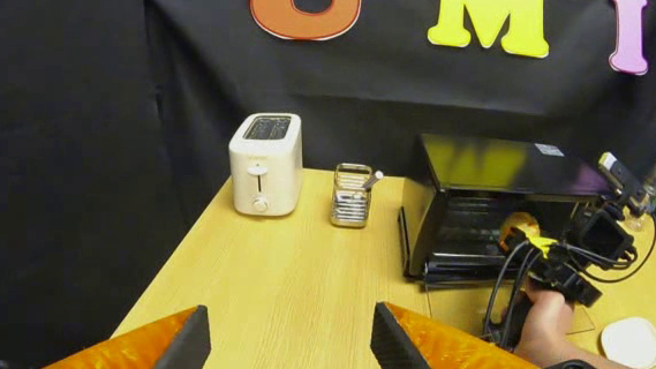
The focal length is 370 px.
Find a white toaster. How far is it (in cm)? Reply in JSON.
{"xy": [270, 134], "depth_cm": 68.0}
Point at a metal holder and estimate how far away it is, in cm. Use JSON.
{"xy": [356, 178], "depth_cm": 68.0}
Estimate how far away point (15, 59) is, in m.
0.485
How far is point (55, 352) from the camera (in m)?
0.627
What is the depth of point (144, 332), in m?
0.114
